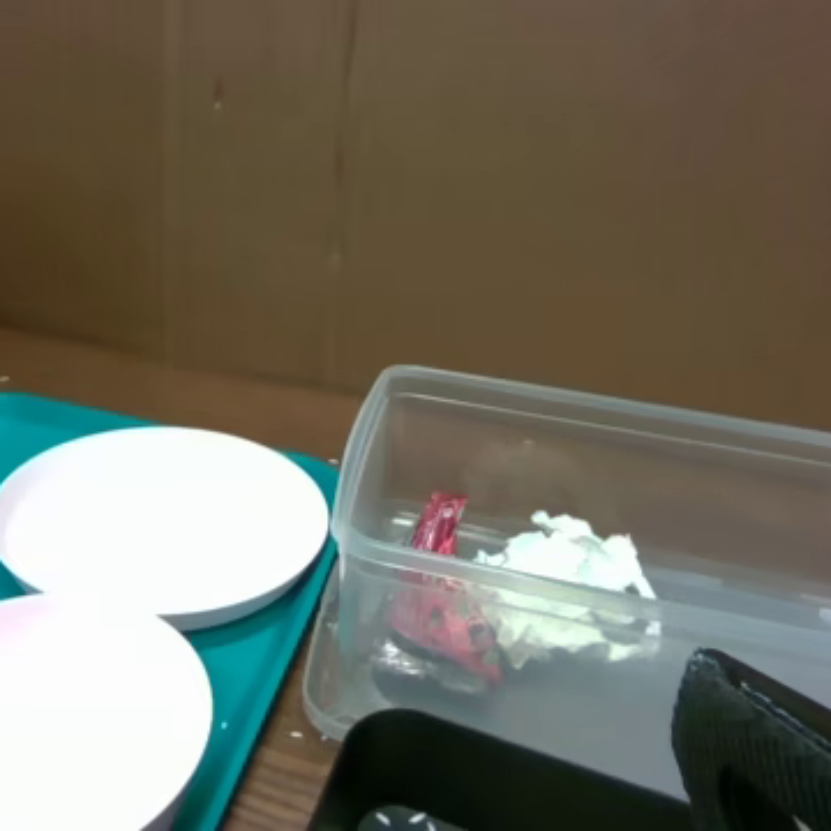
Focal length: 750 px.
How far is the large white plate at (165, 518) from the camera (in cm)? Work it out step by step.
Real span ≈ 18.2 cm
Edges: (6, 480), (312, 559)
Span in pixels = √((312 − 6)² + (559 − 480)²) = 316 px
Distance = focal length × real span / span in pixels = 750 × 18.2 / 316 = 43.2 cm
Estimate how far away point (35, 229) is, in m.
0.668
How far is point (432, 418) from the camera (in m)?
0.427
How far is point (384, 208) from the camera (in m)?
0.577
